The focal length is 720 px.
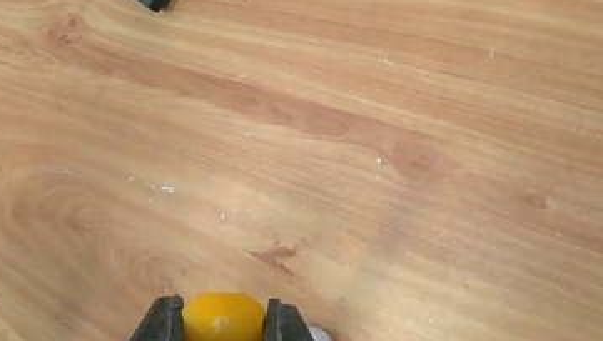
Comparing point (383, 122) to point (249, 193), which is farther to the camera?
point (249, 193)

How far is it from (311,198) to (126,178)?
11.4 cm

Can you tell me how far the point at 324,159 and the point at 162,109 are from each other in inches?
3.95

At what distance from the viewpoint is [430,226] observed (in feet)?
0.942

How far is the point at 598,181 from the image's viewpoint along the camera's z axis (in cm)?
25.8

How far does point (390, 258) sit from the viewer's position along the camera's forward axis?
29.4 centimetres

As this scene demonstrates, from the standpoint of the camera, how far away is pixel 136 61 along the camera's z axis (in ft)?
1.252

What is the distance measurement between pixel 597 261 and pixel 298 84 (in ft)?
0.469

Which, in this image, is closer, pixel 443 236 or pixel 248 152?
pixel 443 236

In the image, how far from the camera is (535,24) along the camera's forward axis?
0.906 ft

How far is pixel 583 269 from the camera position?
0.842 feet

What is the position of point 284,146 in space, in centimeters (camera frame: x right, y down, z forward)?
(-0.8, -1.0, 32.6)

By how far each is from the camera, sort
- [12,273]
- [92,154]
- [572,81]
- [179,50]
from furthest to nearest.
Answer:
[12,273], [92,154], [179,50], [572,81]

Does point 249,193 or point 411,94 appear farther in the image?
point 249,193

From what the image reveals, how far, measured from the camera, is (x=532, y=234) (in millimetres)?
267

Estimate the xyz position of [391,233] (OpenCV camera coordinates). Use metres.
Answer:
(0.036, 0.026, 0.295)

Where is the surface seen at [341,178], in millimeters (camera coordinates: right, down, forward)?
(16, 4, 310)

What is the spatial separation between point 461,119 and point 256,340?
180mm

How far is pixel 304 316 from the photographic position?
31.0 cm

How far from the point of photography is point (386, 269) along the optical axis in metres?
0.294

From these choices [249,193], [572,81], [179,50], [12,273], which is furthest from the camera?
[12,273]

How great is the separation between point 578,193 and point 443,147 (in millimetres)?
52

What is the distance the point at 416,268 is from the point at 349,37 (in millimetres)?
102
